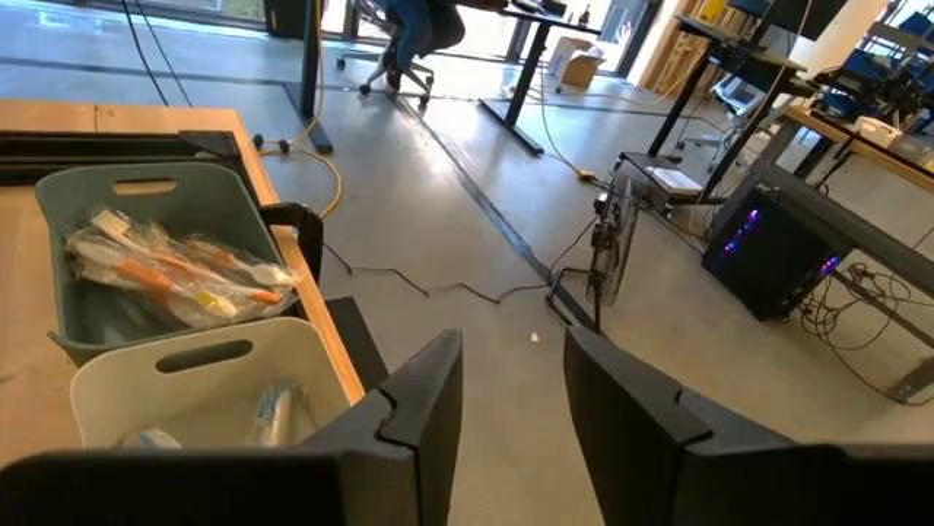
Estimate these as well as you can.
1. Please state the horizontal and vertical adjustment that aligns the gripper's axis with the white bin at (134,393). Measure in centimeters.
left: 22.7; down: 12.5
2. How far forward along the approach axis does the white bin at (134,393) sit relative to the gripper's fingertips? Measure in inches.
5.9
